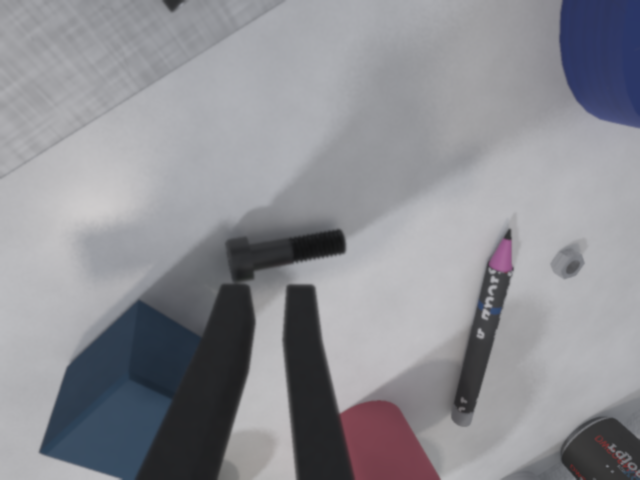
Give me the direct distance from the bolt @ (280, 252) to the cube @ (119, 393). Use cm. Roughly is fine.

Approx. 6 cm.

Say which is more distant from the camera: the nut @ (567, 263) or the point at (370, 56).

The nut @ (567, 263).

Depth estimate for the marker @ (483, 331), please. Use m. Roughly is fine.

Approx. 0.19 m.

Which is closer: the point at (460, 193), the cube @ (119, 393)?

The cube @ (119, 393).

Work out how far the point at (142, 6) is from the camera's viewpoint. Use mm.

Approx. 102 mm.

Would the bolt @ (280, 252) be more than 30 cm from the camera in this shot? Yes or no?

No.

